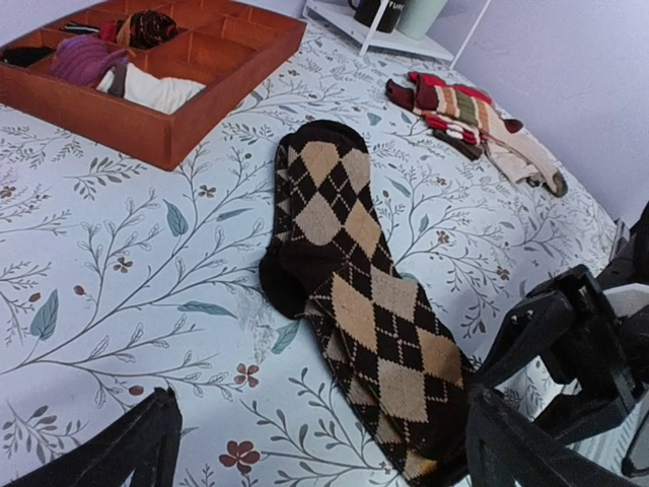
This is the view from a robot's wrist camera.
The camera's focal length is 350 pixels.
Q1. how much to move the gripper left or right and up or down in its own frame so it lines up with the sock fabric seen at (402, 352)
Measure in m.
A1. 0.051 to the right and 0.068 down

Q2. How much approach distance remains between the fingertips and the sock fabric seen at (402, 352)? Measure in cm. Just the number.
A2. 9.5

